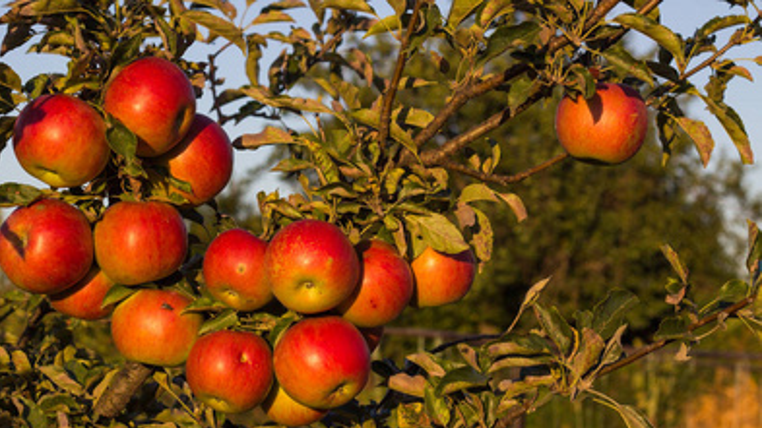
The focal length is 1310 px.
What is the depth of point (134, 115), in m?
0.997
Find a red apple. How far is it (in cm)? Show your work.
Location: (152, 103)
Opposite edges: (134, 61), (171, 146)
Size in pixels = √((171 − 134)² + (146 − 61)²) = 93 px
Actual size ≈ 7.1 cm
Depth = focal length × actual size / size in pixels = 1310 × 7.1 / 93 = 100.0 cm
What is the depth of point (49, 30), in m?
1.102
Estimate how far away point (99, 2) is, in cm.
104.9
